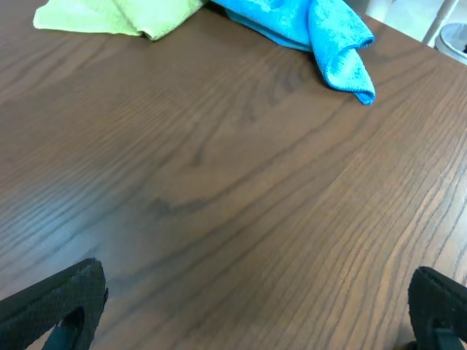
Along the approach direction, how far is the blue cloth at (315, 25) past the fingertips?
Answer: 31.1 cm
Need the left-right offset of the lime-green cloth at (132, 17) wrt the fingertips.
Answer: 14.3 cm to the left
How much farther forward along the approach axis is the lime-green cloth at (132, 17) than the fingertips?
Answer: 32.6 cm
From what the wrist cam shows, up or down to be dead-on the blue cloth at (315, 25)?
Answer: up
